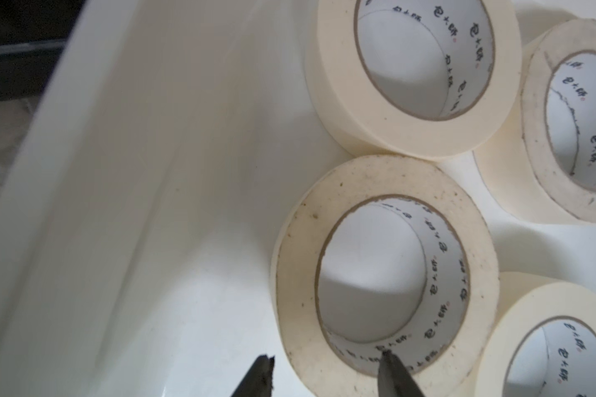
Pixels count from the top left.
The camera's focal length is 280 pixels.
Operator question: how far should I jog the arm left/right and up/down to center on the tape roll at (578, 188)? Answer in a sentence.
Lining the jaws up with the tape roll at (578, 188) requires a translation of 14.5cm to the right and 2.7cm up.
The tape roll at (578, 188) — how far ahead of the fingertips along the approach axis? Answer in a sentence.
The forward distance from the fingertips along the gripper's axis to the tape roll at (578, 188) is 8.9cm.
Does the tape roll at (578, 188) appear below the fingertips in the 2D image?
No.
